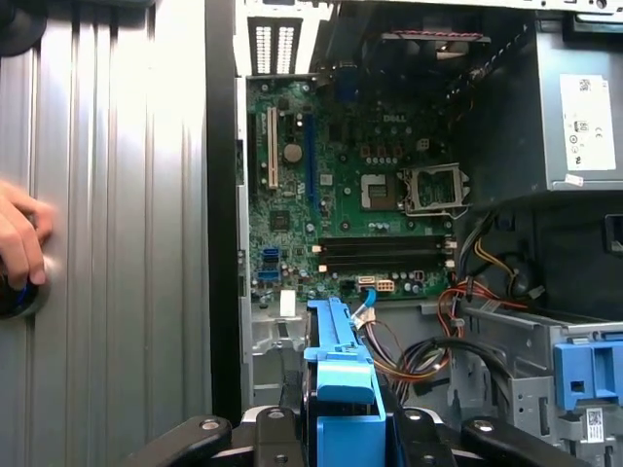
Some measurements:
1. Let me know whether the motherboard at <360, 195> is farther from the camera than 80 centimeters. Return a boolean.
False
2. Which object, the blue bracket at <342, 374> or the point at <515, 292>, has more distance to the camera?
It would be the point at <515, 292>.
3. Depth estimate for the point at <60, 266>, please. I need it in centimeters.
I'd say 40.4 centimeters.
